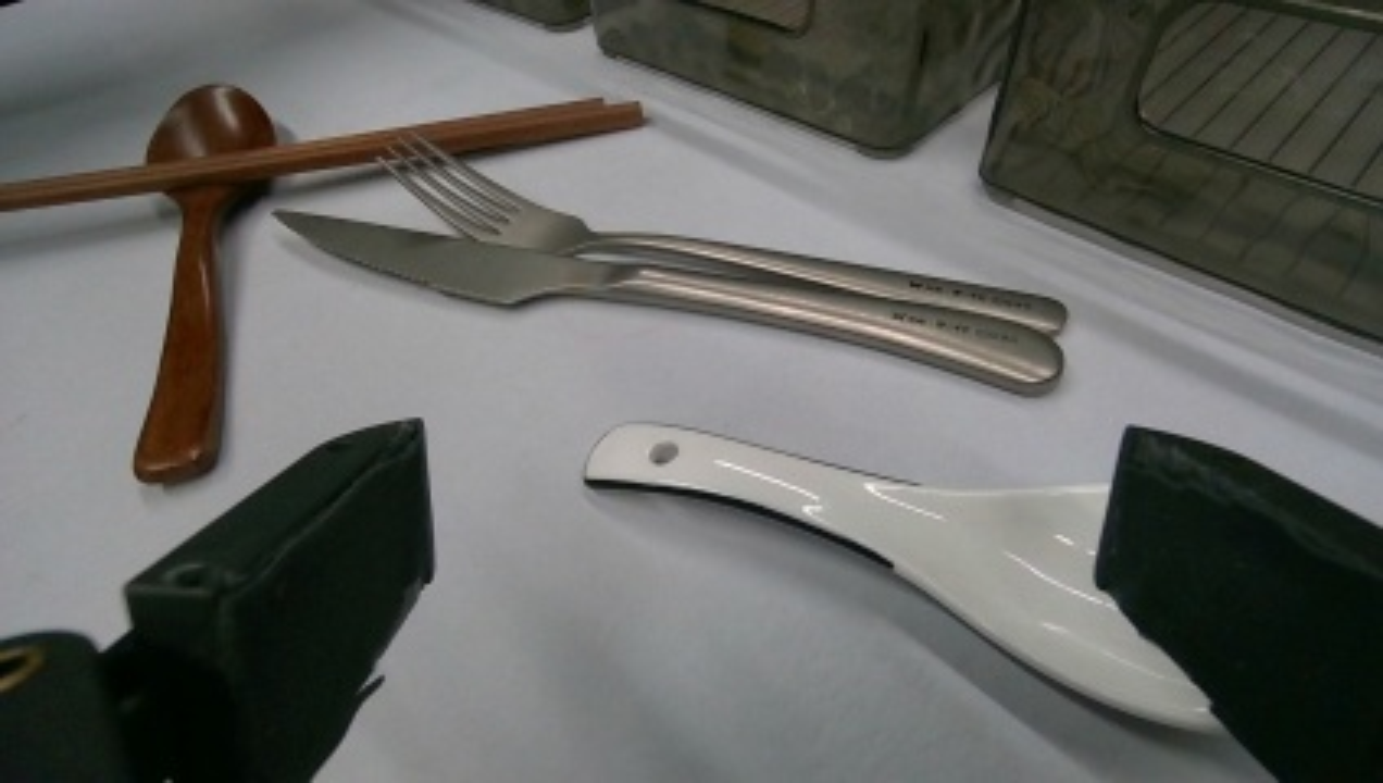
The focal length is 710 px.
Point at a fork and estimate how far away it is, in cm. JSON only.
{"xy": [474, 203], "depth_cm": 22.3}
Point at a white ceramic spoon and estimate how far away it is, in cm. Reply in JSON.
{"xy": [993, 549], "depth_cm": 13.2}
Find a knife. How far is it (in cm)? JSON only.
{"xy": [996, 350], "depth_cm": 16.3}
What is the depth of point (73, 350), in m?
0.20
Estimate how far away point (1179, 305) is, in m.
0.17
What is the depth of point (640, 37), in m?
0.27
